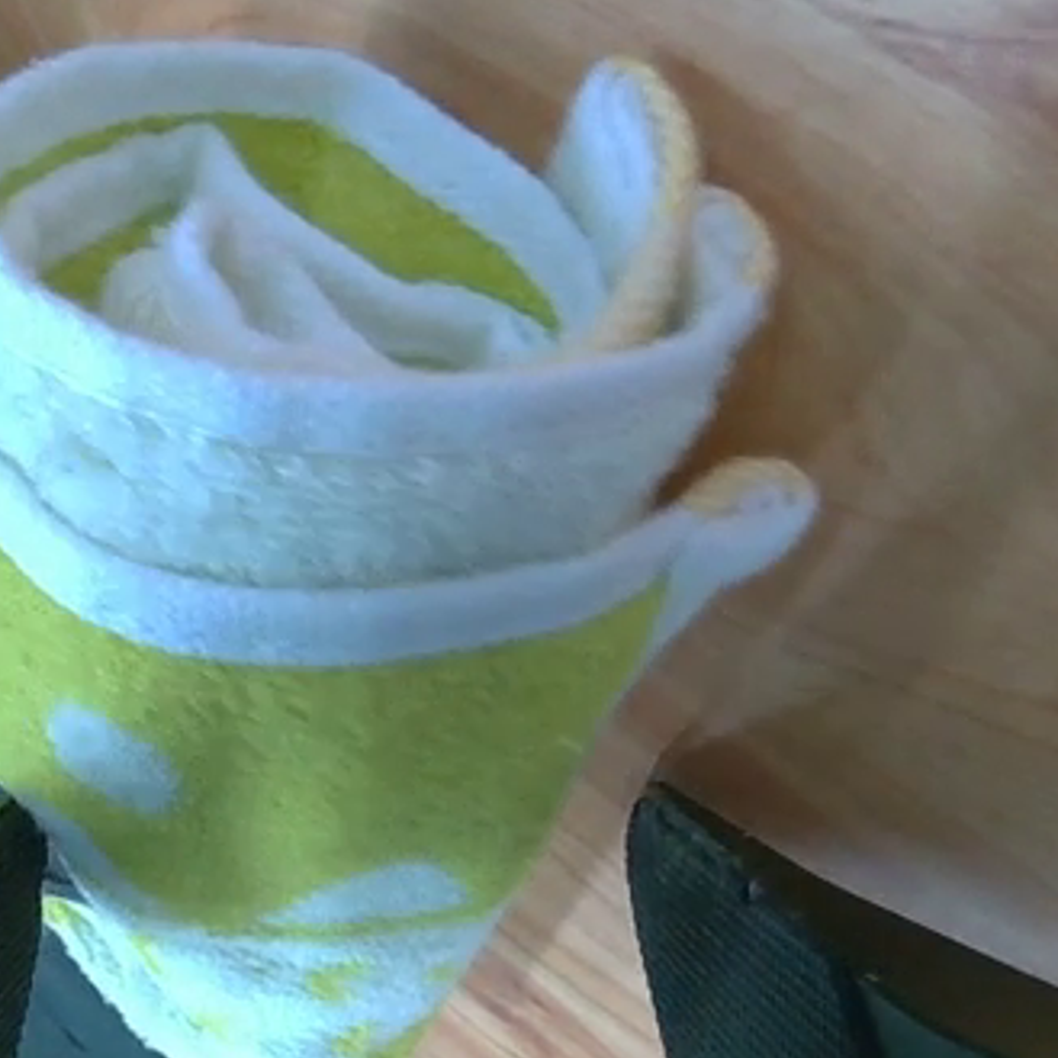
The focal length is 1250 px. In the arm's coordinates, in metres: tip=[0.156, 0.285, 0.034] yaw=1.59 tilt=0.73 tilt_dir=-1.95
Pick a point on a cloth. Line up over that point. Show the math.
Cloth: at (310, 400)
Going straight down, the gripper lands at: (340, 830)
Offset right in the image ≈ 0.016 m (measured in the arm's xy plane; from this camera angle, the point appears left of the landing spot)
Offset up in the image ≈ 0.067 m
Image right, in the arm's axes = (cos(yaw), sin(yaw)) = (cos(1.59), sin(1.59)) = (-0.019, 1.000)
Image up, in the arm's axes = (-sin(yaw), cos(yaw)) = (-1.000, -0.019)
Move = offset right × image right + offset up × image up = 0.016 × (-0.019, 1.000) + 0.067 × (-1.000, -0.019) = (-0.067, 0.015) m
Target = tip + move = (0.156, 0.285) + (-0.067, 0.015) = (0.089, 0.300) m
Length of the move = √((-0.067)² + 0.015²) = 0.069 m
Lined up before moving (within 0.02 m)? 0.069 ≥ 0.02, so no
